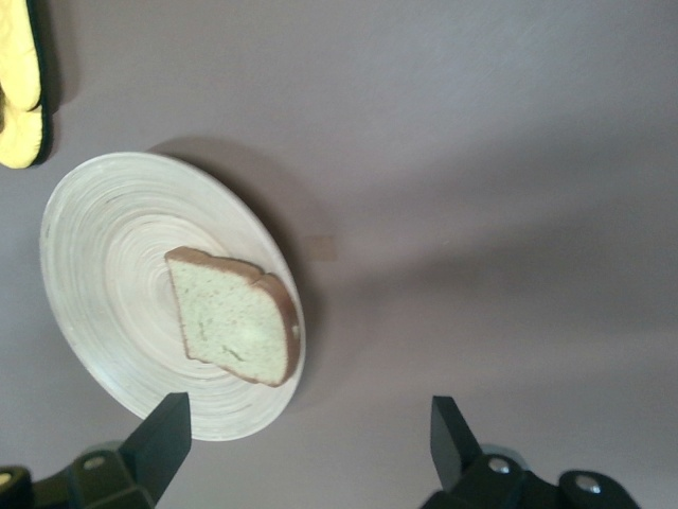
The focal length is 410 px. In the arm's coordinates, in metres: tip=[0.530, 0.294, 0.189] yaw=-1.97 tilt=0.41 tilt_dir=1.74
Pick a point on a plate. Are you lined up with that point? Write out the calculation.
Plate: at (125, 207)
Where the gripper would land: (407, 255)
Offset right in the image ~ -0.263 m
Offset up in the image ~ 0.031 m
Image right, in the arm's axes = (cos(yaw), sin(yaw)) = (cos(-1.97), sin(-1.97)) = (-0.389, -0.921)
Image up, in the arm's axes = (-sin(yaw), cos(yaw)) = (0.921, -0.389)
Move = offset right * image right + offset up * image up = -0.263 * (-0.389, -0.921) + 0.031 * (0.921, -0.389) = (0.131, 0.230) m
Target = tip + move = (0.530, 0.294) + (0.131, 0.230) = (0.661, 0.524) m
Length of the move = sqrt(0.131**2 + 0.230**2) = 0.265 m
Lined up (within 0.02 m)? 0.265 >= 0.02, so no
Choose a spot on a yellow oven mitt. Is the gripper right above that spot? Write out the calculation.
Yellow oven mitt: at (22, 121)
Where the gripper would land: (407, 255)
Offset right in the image ~ -0.380 m
Offset up in the image ~ 0.109 m
Image right, in the arm's axes = (cos(yaw), sin(yaw)) = (cos(-1.97), sin(-1.97)) = (-0.389, -0.921)
Image up, in the arm's axes = (-sin(yaw), cos(yaw)) = (0.921, -0.389)
Move = offset right * image right + offset up * image up = -0.380 * (-0.389, -0.921) + 0.109 * (0.921, -0.389) = (0.248, 0.308) m
Target = tip + move = (0.530, 0.294) + (0.248, 0.308) = (0.778, 0.602) m
Length of the move = sqrt(0.248**2 + 0.308**2) = 0.395 m
Lined up (within 0.02 m)? 0.395 >= 0.02, so no
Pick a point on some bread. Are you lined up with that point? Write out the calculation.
Bread: at (236, 308)
Where the gripper would land: (407, 255)
Offset right in the image ~ -0.135 m
Offset up in the image ~ -0.044 m
Image right, in the arm's axes = (cos(yaw), sin(yaw)) = (cos(-1.97), sin(-1.97)) = (-0.389, -0.921)
Image up, in the arm's axes = (-sin(yaw), cos(yaw)) = (0.921, -0.389)
Move = offset right * image right + offset up * image up = -0.135 * (-0.389, -0.921) + (-0.044) * (0.921, -0.389) = (0.012, 0.141) m
Target = tip + move = (0.530, 0.294) + (0.012, 0.141) = (0.542, 0.435) m
Length of the move = sqrt(0.012**2 + 0.141**2) = 0.142 m
Lined up (within 0.02 m)? 0.142 >= 0.02, so no
